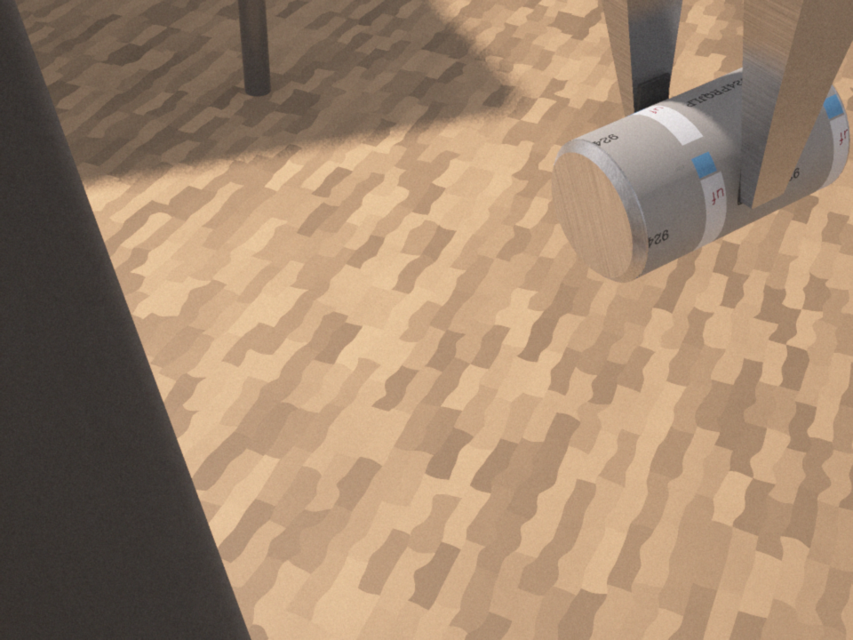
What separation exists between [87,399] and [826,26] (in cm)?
32.8

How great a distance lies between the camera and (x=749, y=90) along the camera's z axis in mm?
453

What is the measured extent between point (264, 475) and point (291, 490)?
0.96 inches

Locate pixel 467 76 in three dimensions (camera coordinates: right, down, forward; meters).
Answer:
(0.045, -0.266, 1.283)

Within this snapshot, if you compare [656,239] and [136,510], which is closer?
[136,510]

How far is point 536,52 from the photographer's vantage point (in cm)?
133.3

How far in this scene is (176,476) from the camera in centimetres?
23.0

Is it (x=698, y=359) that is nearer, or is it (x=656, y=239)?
(x=656, y=239)

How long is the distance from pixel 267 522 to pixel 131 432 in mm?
582

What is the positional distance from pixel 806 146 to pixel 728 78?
4.6 cm

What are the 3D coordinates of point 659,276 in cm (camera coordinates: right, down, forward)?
(19.9, -3.7, 100.1)

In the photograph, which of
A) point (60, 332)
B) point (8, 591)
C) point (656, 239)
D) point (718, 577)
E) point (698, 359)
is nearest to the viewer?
point (60, 332)

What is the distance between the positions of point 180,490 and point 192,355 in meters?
0.687

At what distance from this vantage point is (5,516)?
0.191m

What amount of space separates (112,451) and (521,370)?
2.335 ft

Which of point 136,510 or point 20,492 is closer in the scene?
point 20,492

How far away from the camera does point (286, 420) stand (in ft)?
2.795

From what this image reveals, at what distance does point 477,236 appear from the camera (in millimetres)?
1042

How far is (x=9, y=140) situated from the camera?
0.160 m

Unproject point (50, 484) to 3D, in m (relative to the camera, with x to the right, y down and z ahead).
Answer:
(-0.062, 0.027, 0.192)

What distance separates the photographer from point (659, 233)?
1.590 ft

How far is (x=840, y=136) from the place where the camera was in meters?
0.516

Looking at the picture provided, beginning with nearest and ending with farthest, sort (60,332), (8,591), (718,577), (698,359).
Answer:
(60,332) < (8,591) < (718,577) < (698,359)
